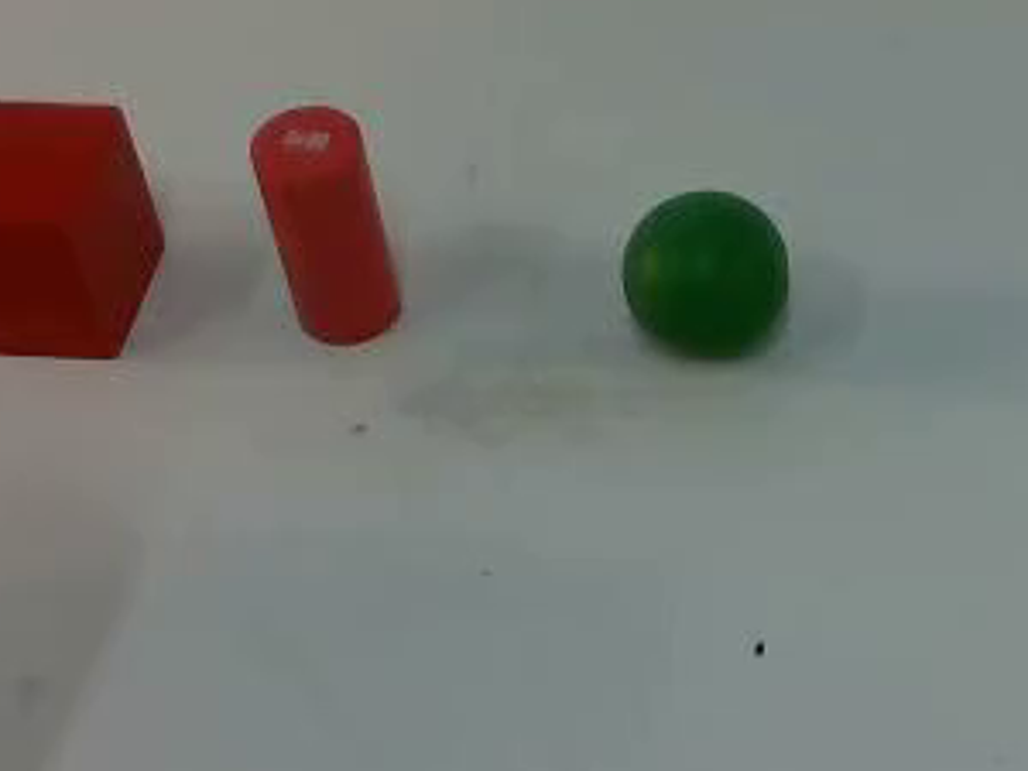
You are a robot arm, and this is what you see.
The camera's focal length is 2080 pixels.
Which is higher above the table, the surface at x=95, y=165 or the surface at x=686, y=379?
The surface at x=95, y=165.
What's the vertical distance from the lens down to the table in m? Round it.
0.39 metres.
